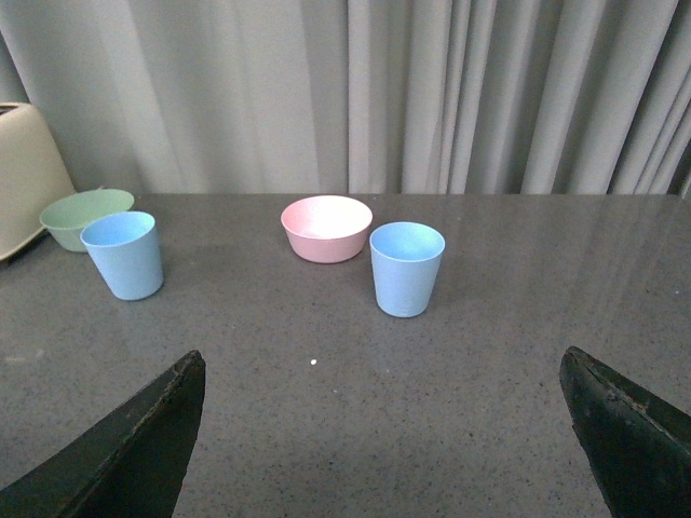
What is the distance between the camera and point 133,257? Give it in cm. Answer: 46.4 cm
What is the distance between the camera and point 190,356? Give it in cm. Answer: 9.4 cm
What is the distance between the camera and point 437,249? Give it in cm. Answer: 45.0 cm
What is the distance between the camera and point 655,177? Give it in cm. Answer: 71.1 cm
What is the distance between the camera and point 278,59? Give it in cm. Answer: 62.1 cm
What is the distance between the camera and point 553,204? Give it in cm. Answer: 71.6 cm
